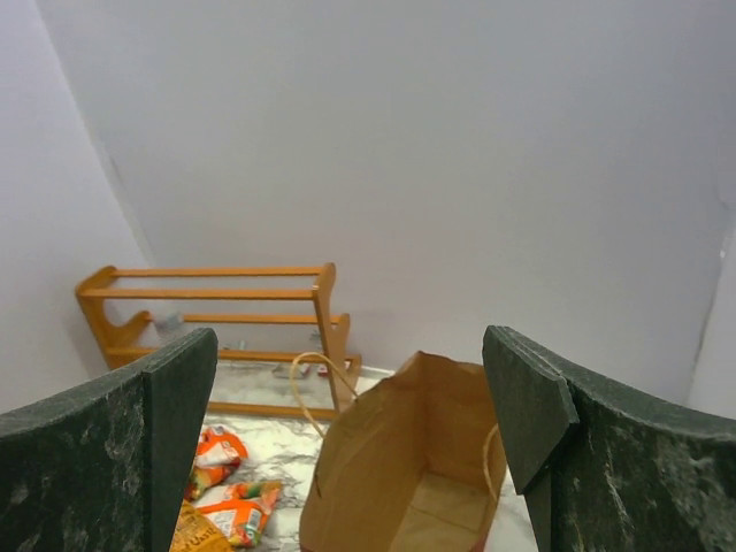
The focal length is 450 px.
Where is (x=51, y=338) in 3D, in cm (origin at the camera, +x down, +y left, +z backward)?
(12.1, 63.7, -89.4)

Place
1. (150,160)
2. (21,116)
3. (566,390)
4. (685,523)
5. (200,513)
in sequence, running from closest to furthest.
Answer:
(685,523) → (566,390) → (200,513) → (21,116) → (150,160)

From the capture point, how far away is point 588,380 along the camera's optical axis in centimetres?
9.5

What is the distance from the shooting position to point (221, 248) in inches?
40.05

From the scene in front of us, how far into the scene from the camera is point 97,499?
81 millimetres

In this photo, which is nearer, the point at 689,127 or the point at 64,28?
the point at 689,127

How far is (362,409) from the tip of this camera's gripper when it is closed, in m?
0.437

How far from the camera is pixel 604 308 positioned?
2.630ft

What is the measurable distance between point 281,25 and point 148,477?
0.800 m

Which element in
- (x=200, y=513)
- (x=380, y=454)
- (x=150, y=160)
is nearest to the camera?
(x=380, y=454)

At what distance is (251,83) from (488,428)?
2.299 ft

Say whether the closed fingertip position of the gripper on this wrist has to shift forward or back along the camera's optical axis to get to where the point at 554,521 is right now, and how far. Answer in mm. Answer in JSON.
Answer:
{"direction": "back", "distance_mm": 53}

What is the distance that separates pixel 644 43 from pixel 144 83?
0.859 metres

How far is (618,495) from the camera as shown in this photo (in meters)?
0.072

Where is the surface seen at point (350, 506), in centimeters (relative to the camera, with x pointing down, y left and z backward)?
(27.9, 2.4, -55.0)

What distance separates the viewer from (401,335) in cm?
97.0

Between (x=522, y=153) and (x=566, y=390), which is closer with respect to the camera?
(x=566, y=390)

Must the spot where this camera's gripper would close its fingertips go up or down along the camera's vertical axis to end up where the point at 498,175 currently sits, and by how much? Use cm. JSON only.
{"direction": "up", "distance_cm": 18.9}

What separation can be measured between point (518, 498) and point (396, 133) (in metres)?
0.624

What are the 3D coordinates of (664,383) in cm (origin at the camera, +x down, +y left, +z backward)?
(19.6, -54.7, -83.3)

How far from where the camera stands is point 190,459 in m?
0.122

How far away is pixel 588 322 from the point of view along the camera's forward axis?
823 mm

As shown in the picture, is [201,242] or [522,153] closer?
[522,153]

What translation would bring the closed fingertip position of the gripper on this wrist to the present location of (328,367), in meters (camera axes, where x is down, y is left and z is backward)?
(0.142, 0.069, -0.668)

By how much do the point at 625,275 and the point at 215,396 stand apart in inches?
33.52

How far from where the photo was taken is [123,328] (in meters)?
0.954

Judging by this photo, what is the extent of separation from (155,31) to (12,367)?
2.211 ft
